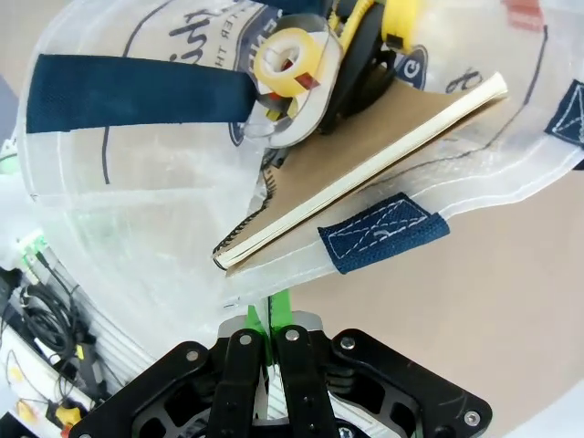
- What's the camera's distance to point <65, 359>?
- About 0.58 m.
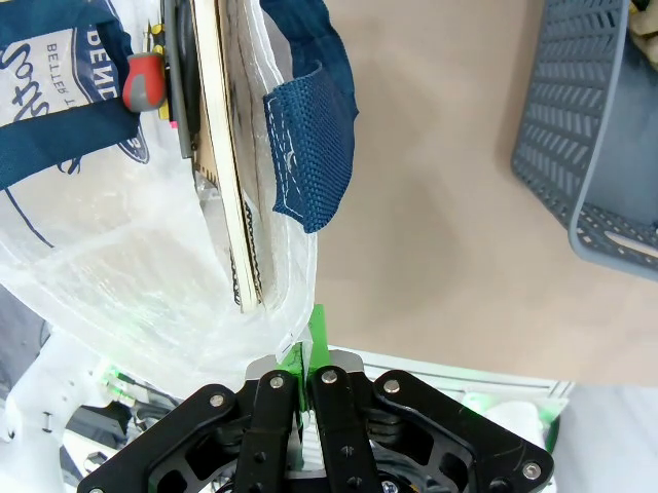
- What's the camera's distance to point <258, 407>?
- About 0.09 m.
